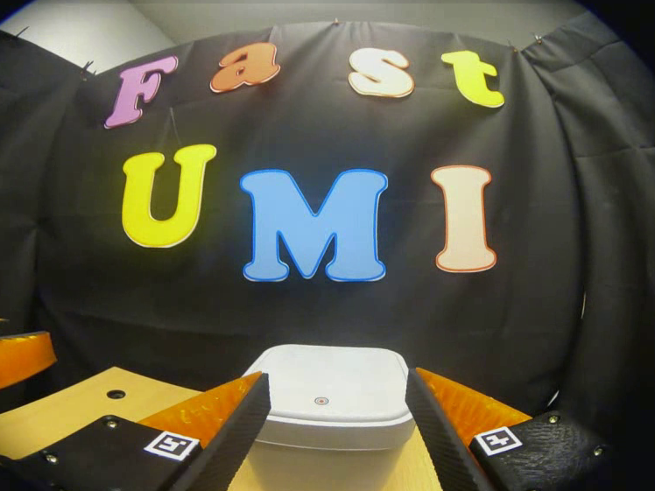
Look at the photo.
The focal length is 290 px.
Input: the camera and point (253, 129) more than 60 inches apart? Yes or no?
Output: No.
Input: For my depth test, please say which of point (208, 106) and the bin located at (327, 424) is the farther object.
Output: point (208, 106)
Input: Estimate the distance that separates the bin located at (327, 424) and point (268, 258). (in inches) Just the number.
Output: 19.0
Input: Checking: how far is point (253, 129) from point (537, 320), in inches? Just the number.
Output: 37.6
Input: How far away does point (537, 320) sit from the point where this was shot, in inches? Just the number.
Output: 23.0
